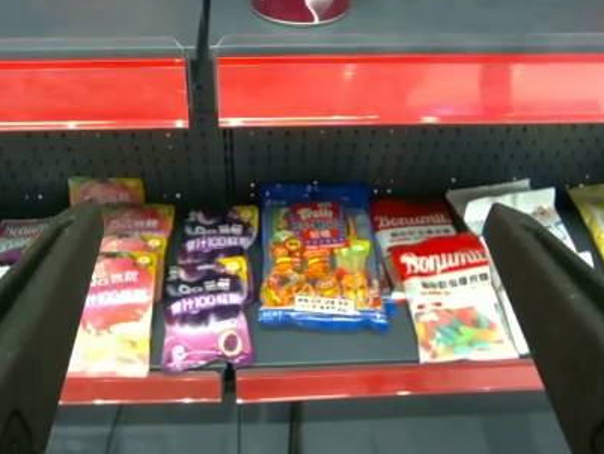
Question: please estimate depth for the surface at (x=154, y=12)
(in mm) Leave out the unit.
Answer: 307

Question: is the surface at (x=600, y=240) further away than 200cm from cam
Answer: Nope

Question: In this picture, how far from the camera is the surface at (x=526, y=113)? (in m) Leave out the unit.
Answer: 0.305

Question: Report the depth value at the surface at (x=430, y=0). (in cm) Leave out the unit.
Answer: 32.5

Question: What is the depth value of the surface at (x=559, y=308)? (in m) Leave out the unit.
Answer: 0.098

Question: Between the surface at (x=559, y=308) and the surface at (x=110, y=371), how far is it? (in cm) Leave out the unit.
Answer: 57.2

